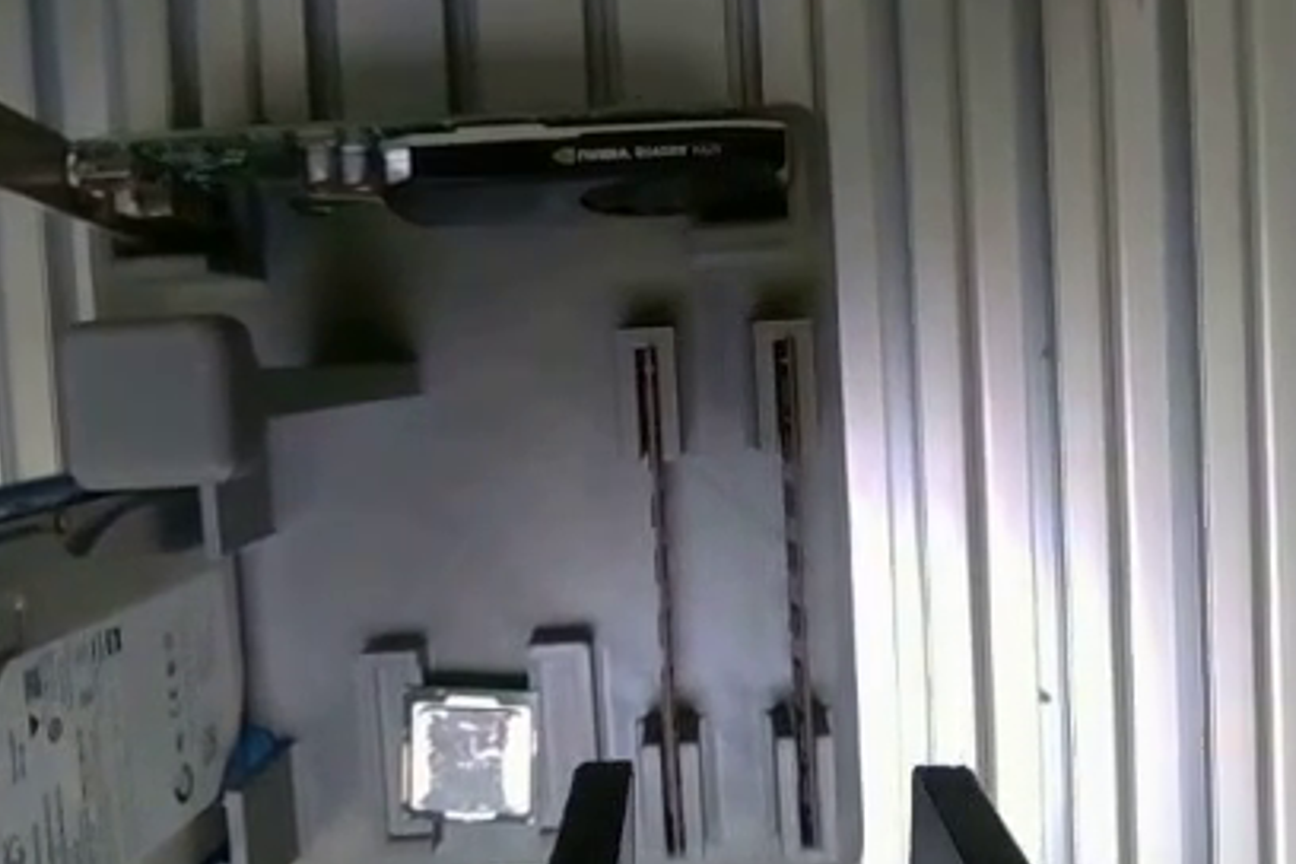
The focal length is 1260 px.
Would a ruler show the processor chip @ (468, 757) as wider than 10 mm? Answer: yes
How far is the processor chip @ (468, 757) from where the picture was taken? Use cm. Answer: 34.3 cm or so.
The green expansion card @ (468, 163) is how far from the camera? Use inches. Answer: Roughly 10.6 in.
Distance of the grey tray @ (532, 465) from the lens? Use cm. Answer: Close to 34.8 cm.
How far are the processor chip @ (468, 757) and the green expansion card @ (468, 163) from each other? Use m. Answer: The distance is about 0.166 m.
